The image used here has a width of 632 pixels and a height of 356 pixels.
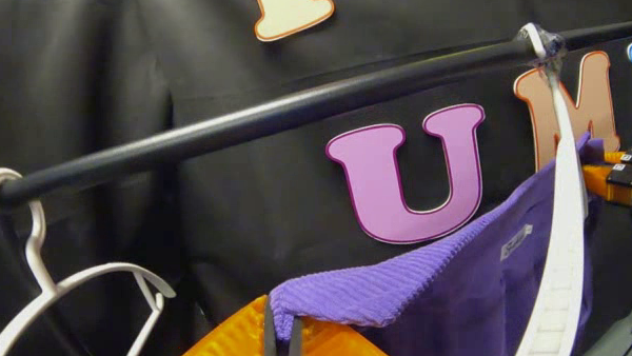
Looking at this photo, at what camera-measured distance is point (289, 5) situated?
53.9 centimetres

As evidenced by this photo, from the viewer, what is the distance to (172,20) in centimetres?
54.3

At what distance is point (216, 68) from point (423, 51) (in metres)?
0.386

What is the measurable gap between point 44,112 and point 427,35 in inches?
25.03

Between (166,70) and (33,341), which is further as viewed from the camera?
(166,70)

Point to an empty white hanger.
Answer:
(47,288)

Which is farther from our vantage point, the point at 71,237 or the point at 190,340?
the point at 190,340

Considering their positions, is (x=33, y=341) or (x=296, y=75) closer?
(x=33, y=341)

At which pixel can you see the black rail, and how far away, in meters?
(281, 117), 0.151 meters

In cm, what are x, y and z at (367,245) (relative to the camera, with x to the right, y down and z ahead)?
(9.8, 14.6, 62.0)

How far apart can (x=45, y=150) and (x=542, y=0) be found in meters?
0.973

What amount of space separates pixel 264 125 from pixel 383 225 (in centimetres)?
51.3

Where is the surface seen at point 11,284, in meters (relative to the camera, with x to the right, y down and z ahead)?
(-0.298, 0.138, 0.218)

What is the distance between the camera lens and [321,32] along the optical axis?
55.0cm

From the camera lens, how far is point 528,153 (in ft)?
1.920

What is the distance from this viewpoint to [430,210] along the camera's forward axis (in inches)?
24.31

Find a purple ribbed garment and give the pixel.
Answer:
(450,285)

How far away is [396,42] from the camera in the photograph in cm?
55.3

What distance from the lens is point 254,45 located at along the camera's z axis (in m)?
0.555

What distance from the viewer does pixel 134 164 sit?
0.463ft
